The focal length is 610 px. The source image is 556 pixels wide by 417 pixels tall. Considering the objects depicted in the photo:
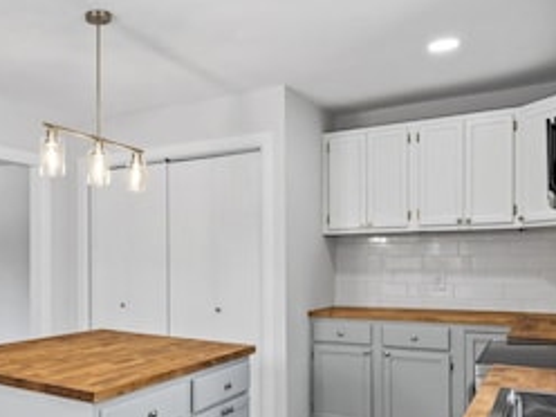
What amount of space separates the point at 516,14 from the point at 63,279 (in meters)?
3.35

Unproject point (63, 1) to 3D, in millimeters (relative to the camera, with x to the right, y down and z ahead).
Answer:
(-967, -931, 2658)

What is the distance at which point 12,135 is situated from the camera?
4.15 m

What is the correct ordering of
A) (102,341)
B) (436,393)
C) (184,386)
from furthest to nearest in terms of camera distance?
1. (436,393)
2. (102,341)
3. (184,386)

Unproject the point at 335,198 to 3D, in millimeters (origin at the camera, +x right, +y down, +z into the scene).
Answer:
(366, -63, 4770)

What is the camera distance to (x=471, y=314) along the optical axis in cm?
444

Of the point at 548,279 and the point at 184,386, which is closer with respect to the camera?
the point at 184,386

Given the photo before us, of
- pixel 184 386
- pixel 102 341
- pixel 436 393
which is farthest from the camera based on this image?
pixel 436 393

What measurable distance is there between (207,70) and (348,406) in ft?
7.94

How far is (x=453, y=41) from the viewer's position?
11.8ft

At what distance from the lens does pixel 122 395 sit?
205 cm

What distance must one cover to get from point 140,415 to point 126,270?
2.52 metres

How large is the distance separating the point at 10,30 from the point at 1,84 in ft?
3.28

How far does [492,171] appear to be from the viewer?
4368 mm

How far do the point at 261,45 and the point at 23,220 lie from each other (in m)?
4.49

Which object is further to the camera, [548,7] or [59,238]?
[59,238]

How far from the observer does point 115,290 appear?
4.60m

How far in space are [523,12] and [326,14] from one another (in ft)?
3.00

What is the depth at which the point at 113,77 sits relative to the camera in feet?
12.4

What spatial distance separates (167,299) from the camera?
4.46m

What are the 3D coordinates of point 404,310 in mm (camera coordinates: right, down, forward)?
(835, 736, 4653)

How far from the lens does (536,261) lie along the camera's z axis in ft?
15.0
